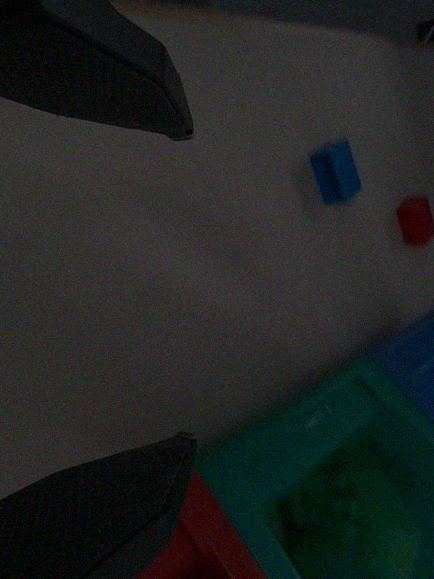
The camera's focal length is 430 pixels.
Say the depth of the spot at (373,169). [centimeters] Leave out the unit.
30.1
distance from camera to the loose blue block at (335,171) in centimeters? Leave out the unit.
24.4
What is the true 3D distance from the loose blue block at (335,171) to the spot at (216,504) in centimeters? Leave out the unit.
18.1
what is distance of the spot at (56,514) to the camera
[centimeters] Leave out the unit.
7.4
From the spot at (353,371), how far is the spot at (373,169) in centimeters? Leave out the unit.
14.5
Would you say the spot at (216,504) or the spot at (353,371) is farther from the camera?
spot at (353,371)
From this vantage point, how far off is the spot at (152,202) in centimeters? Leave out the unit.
19.2
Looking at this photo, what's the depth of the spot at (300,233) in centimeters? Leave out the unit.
25.7
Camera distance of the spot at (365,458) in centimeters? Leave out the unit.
24.4
